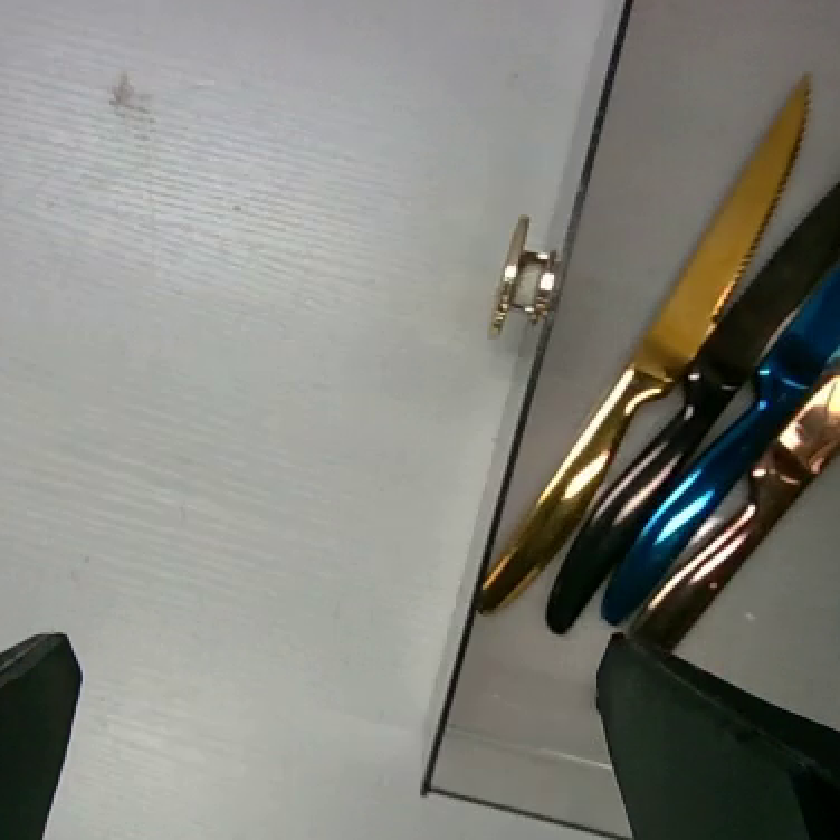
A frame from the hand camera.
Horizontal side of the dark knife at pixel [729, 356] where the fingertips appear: left
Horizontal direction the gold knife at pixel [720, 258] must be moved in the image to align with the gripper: left.
